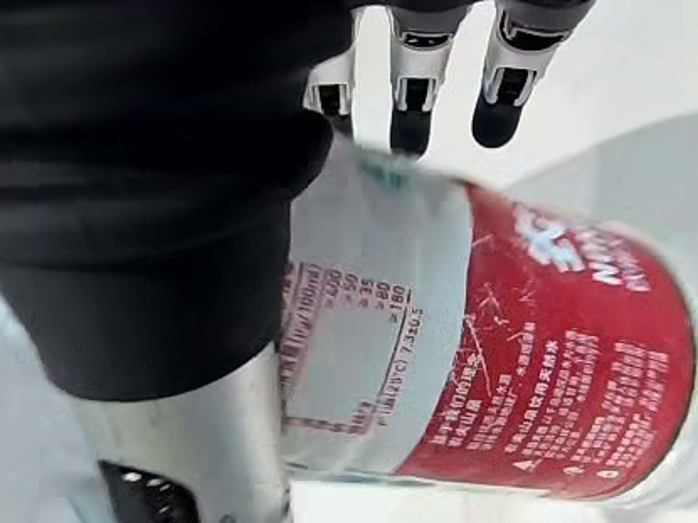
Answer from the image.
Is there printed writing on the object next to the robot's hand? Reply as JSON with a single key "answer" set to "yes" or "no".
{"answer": "yes"}
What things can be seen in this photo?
A black and silver robot hand and a bottle with a red and clear label, against a pale background.
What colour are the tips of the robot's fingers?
Black
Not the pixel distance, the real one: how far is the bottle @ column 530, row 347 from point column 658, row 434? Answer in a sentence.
The actual distance between the bottle @ column 530, row 347 and point column 658, row 434 is close to 3.3 centimeters.
